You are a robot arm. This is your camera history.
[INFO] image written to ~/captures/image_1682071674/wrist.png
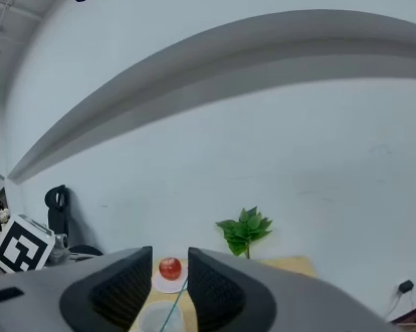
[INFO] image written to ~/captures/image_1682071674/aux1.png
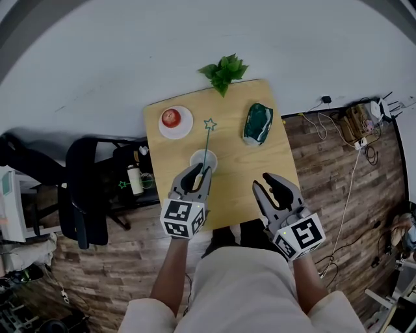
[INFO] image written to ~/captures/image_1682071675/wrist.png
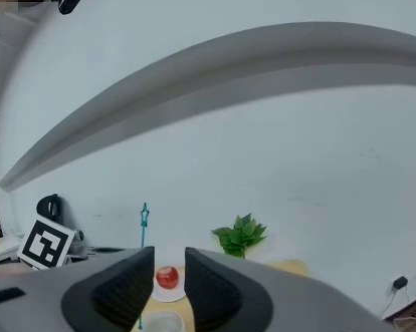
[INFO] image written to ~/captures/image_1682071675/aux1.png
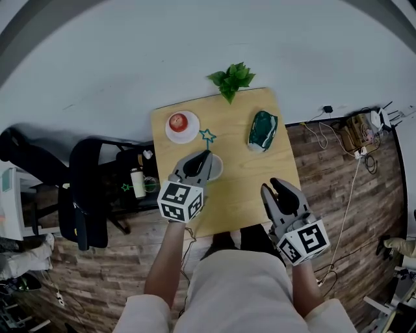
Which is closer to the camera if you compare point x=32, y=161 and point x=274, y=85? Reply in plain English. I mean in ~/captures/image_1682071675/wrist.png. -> The closer one is point x=274, y=85.
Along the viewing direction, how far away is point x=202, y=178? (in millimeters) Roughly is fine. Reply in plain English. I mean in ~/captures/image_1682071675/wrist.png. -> The camera is 563 millimetres from point x=202, y=178.
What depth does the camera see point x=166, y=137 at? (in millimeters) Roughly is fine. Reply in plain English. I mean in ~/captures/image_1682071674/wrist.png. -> About 582 millimetres from the camera.
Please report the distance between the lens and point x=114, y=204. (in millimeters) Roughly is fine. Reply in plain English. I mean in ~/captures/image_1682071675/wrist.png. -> The camera is 632 millimetres from point x=114, y=204.
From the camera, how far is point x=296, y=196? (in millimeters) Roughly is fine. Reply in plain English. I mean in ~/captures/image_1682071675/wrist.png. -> Looks like 513 millimetres.
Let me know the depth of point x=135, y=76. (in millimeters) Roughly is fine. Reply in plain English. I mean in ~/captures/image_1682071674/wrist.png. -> The camera is 475 millimetres from point x=135, y=76.
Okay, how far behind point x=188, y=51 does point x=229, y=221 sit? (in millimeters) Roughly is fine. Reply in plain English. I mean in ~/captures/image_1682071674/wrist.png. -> Approximately 104 millimetres.
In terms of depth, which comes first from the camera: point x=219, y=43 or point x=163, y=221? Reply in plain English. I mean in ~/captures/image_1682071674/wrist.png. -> Point x=219, y=43 is closer to the camera.
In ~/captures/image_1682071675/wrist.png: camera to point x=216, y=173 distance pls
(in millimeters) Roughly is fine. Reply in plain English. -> That's 555 millimetres.
